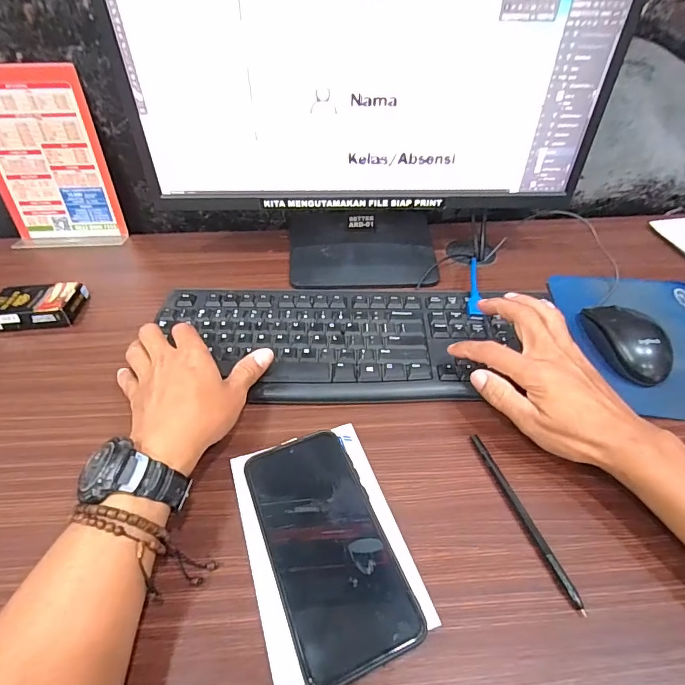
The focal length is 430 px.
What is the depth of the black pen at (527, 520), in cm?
32.5
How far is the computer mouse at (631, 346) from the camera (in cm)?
43.1
